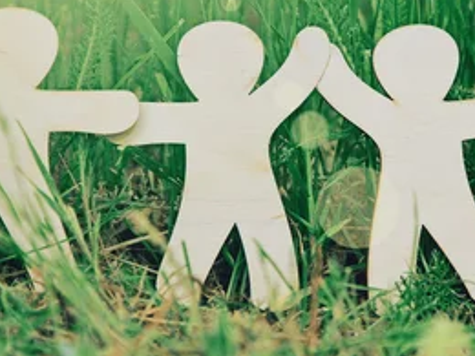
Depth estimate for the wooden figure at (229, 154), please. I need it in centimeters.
58.0 centimeters

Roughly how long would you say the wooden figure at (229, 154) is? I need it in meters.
0.100 meters

